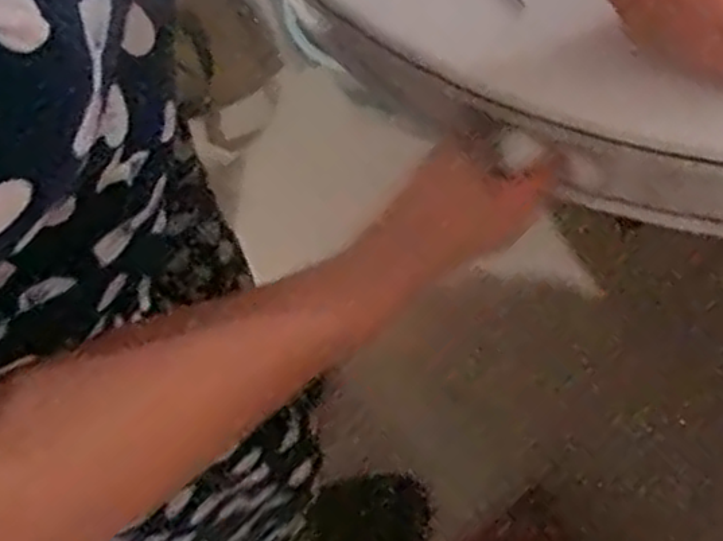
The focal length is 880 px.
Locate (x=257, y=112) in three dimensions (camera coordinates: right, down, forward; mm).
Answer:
(-159, -249, 1364)

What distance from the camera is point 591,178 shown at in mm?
502

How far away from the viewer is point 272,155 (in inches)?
53.78

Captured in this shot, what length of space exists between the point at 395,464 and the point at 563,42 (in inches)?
24.10

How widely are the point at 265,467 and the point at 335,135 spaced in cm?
72.3

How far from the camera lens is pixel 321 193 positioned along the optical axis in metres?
1.365

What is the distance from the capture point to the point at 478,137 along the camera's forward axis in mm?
484

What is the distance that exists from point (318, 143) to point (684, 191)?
923mm

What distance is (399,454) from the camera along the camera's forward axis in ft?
3.127

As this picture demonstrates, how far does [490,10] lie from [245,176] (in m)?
0.941

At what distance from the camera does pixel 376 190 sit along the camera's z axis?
4.485ft

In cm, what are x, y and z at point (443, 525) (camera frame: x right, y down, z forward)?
(8.8, 25.8, 94.0)

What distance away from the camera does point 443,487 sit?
0.935 m

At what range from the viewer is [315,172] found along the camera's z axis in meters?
1.366

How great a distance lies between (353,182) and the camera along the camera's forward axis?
1366 mm

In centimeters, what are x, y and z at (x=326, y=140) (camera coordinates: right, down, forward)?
(-5.3, -20.5, 136.6)

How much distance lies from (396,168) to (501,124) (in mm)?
903

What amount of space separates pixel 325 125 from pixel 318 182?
0.293ft
